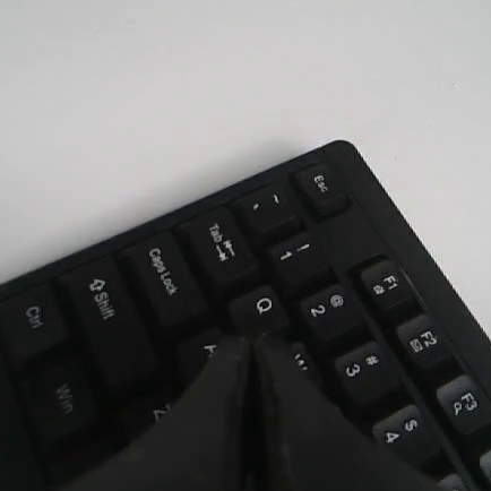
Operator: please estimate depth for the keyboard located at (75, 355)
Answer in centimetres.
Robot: 15.5 cm
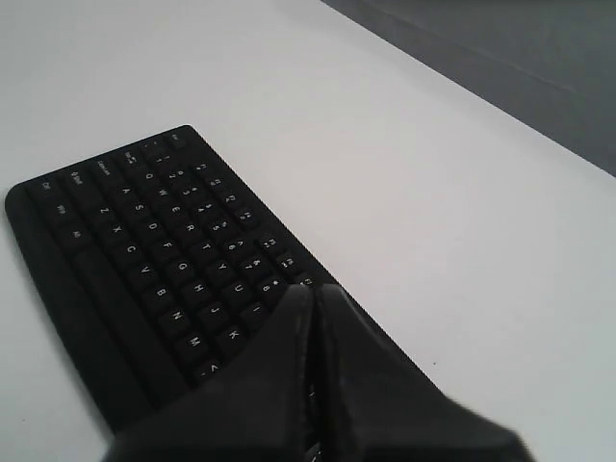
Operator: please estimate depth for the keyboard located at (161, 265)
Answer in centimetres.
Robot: 29.2 cm
